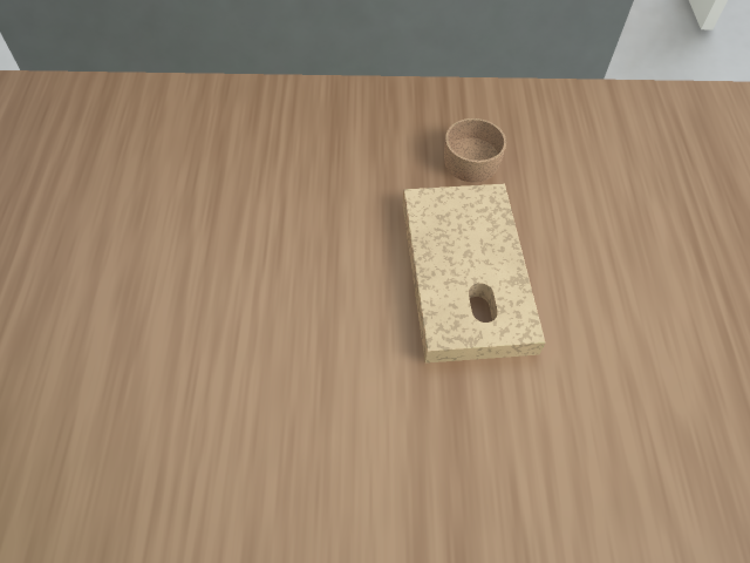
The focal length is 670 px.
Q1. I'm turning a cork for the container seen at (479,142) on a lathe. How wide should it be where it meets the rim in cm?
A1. 4.1

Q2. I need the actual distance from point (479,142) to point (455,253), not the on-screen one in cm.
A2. 11.6

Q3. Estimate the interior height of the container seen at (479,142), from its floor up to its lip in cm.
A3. 1.7

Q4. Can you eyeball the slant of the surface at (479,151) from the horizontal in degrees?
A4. 0

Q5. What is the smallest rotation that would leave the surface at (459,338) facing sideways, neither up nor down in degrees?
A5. 90

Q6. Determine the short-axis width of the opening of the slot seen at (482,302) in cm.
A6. 1.6

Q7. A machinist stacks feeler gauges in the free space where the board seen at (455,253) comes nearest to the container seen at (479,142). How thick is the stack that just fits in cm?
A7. 1.5

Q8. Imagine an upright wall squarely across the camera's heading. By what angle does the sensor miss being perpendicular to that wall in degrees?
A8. 33

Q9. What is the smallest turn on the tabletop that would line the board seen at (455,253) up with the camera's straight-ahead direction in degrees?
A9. 7

